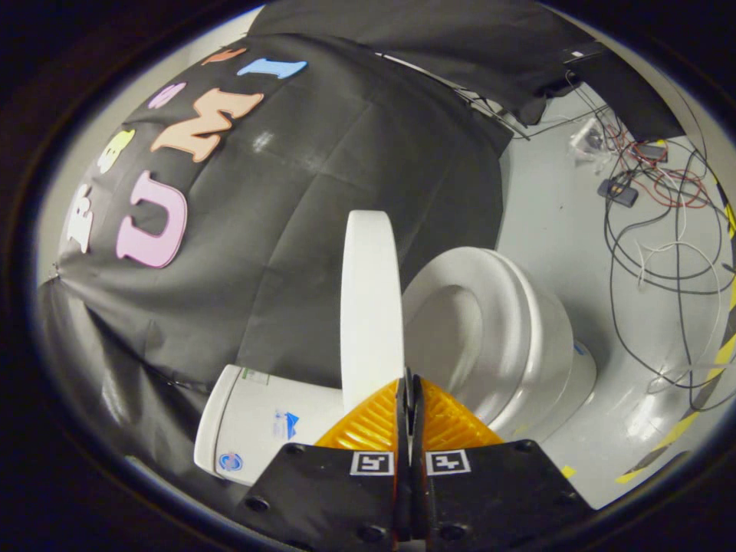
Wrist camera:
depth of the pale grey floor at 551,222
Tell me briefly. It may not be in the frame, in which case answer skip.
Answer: Approximately 55.6 cm.
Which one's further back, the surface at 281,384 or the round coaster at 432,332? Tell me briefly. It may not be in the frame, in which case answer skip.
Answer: skip
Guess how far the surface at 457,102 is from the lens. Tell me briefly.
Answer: About 72.0 cm from the camera.
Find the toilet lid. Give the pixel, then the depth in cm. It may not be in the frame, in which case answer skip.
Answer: 371,307, 15.4 cm
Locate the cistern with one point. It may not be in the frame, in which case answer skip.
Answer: 261,421
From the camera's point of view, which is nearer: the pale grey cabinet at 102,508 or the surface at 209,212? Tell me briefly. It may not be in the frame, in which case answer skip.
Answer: skip
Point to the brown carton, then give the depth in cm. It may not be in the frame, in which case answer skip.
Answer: skip
